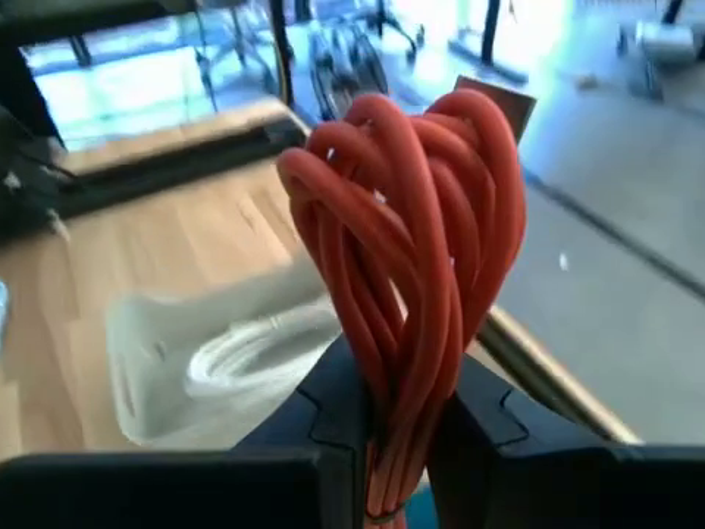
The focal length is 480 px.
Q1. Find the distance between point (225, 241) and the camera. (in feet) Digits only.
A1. 1.7

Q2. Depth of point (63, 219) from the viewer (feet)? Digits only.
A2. 1.8

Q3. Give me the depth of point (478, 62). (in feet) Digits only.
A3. 10.3

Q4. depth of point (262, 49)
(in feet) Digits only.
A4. 10.1

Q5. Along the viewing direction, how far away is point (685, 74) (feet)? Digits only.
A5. 9.5

